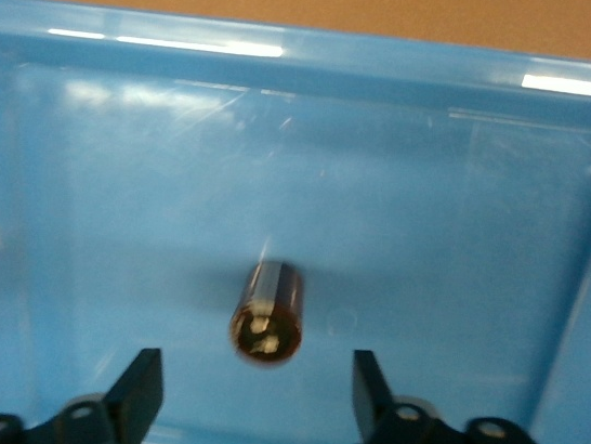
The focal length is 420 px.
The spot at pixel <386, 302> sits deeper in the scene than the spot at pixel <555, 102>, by 1.9 inches.
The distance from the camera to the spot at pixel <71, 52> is 6.7 inches.
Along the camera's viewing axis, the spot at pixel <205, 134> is 7.7 inches out.
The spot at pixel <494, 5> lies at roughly 7.0 inches from the camera.
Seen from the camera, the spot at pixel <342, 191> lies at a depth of 8.0 inches.
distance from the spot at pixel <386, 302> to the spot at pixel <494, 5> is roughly 5.7 inches
